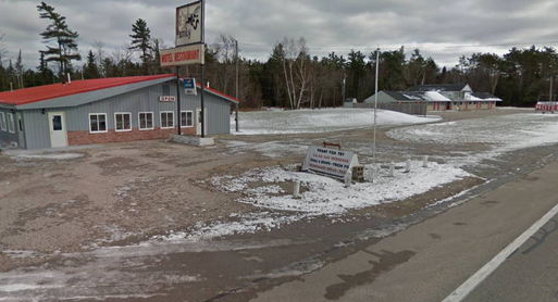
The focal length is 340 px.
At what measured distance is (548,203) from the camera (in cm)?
825

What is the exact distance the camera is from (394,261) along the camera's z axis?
529 centimetres

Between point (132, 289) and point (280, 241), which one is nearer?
point (132, 289)

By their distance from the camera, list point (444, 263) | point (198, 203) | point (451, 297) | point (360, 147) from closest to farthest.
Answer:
point (451, 297), point (444, 263), point (198, 203), point (360, 147)

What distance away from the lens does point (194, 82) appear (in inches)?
872

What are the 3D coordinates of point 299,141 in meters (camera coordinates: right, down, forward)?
(1.38, -0.62, 22.29)

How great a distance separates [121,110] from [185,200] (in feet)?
52.4

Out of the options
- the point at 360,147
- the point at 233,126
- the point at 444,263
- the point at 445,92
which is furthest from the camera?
the point at 445,92

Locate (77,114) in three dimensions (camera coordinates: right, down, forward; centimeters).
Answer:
(-1214, -221, 2038)

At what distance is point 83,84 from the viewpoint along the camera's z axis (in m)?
26.9

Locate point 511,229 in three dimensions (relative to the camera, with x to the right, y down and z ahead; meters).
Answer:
(4.54, 1.53, 6.52)

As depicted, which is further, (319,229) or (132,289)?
(319,229)

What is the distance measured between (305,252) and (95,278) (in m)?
3.15

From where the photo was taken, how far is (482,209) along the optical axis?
798 centimetres

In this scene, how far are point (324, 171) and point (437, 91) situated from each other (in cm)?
7432

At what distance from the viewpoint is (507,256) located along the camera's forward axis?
532cm

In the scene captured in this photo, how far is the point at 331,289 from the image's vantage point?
14.7 feet

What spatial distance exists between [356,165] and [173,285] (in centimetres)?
730

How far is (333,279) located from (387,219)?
3.06m

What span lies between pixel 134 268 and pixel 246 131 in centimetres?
2422

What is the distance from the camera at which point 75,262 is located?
5357 millimetres

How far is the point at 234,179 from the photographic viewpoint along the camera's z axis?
1109 cm
